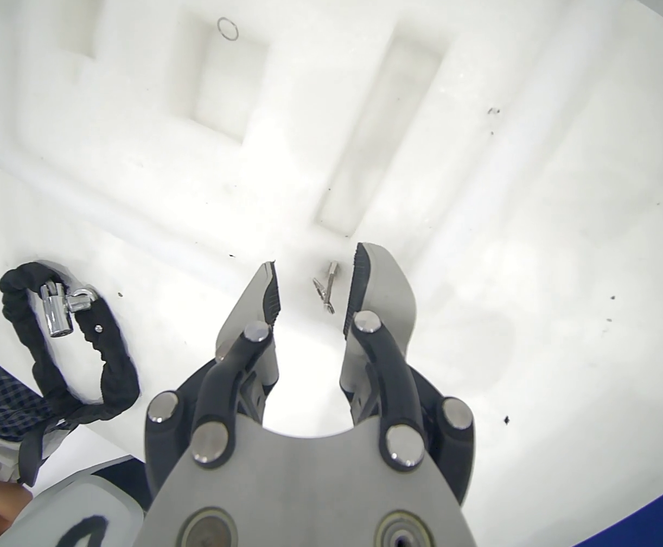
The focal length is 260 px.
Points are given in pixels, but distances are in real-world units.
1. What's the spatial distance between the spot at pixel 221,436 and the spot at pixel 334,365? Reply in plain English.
The spot at pixel 221,436 and the spot at pixel 334,365 sit about 6.4 inches from each other.
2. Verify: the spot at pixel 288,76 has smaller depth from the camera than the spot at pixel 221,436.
Nope
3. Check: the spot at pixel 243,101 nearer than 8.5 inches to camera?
Yep
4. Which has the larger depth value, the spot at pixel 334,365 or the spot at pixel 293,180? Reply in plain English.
Between the spot at pixel 334,365 and the spot at pixel 293,180, the more distant from the lens is the spot at pixel 334,365.
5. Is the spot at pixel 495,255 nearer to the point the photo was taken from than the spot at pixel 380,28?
Nope
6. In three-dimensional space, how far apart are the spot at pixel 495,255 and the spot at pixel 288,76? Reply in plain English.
Measured point to point, the spot at pixel 495,255 and the spot at pixel 288,76 are 6.0 inches apart.
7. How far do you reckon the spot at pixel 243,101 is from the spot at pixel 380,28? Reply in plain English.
Straight-line distance, the spot at pixel 243,101 to the spot at pixel 380,28: 2.8 inches.
